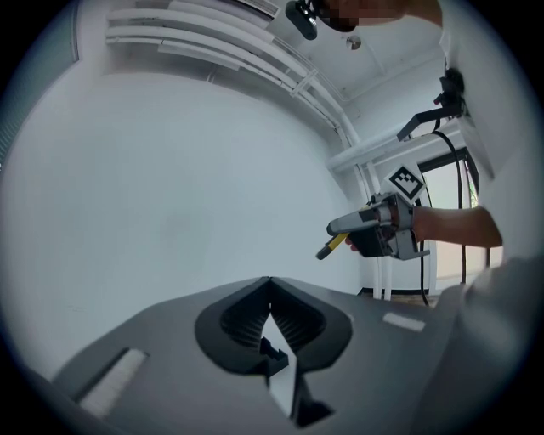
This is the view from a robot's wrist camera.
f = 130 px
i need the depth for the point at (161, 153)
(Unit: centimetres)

49.8 cm

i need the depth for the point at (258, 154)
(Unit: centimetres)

88.6 cm

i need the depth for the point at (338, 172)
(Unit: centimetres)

165.2 cm

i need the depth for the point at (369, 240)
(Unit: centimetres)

20.8 cm

